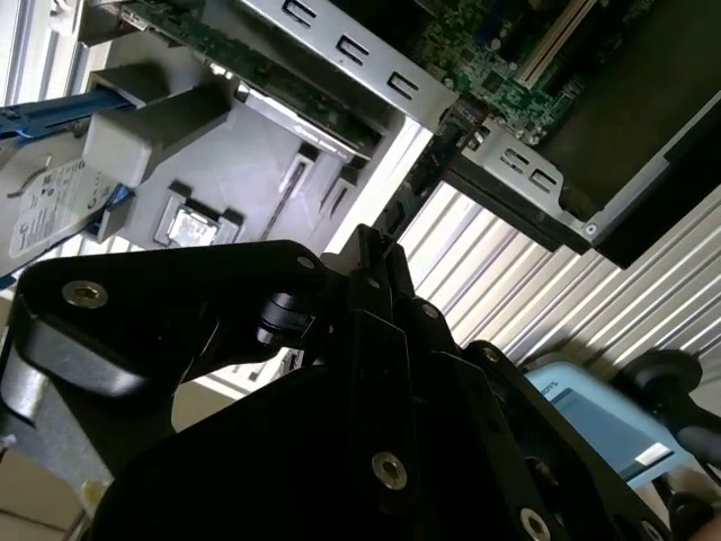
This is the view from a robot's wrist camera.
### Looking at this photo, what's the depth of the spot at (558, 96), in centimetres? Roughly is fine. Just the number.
31

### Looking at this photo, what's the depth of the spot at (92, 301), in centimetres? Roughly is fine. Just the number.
7

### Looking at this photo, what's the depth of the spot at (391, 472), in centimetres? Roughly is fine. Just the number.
6

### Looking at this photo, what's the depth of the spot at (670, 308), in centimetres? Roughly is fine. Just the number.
41

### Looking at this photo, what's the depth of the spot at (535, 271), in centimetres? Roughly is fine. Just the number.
39

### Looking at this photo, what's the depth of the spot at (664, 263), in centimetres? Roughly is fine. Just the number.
38

